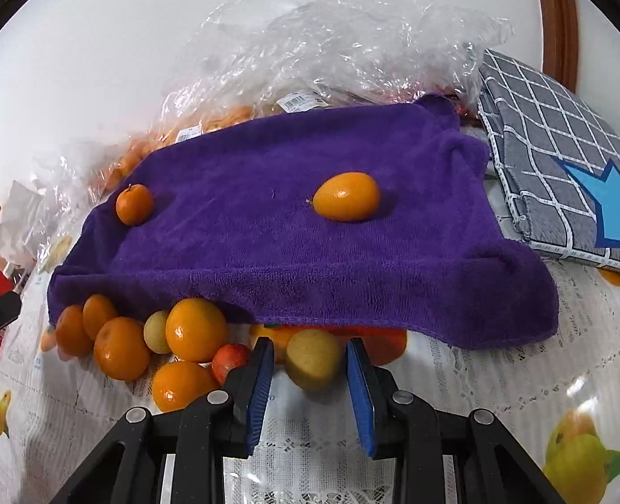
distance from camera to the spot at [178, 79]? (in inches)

12.9 inches

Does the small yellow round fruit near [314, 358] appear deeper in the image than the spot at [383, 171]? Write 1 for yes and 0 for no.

0

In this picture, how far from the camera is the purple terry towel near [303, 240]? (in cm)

17.5 centimetres

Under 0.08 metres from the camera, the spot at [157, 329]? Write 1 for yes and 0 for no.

0

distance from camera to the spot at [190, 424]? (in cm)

5.8 centimetres

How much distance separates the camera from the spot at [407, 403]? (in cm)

6.8 centimetres

